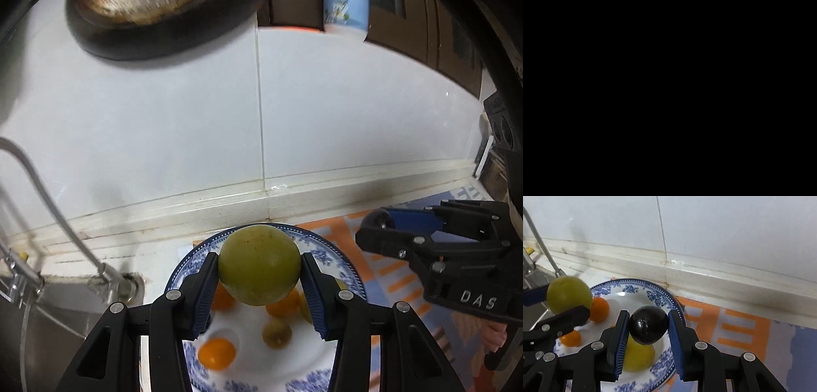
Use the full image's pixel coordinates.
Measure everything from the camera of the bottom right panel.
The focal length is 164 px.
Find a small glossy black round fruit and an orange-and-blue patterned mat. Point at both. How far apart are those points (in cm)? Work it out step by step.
Small glossy black round fruit: at (648, 325), depth ≈ 10.2 cm
Orange-and-blue patterned mat: at (747, 332), depth ≈ 19.2 cm
Difference in the image plane ≈ 15.1 cm
Depth difference = 19.2 - 10.2 = 9.0 cm
Straight-line distance = √(difference in the image plane² + depth difference²) = √(15.1² + 9.0²) = 17.6 cm
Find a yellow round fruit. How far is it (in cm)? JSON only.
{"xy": [639, 356], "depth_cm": 16.7}
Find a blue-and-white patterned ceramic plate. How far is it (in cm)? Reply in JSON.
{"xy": [646, 386], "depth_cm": 16.0}
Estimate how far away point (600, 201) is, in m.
0.261
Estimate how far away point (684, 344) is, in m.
0.076
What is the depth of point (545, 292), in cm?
15.6
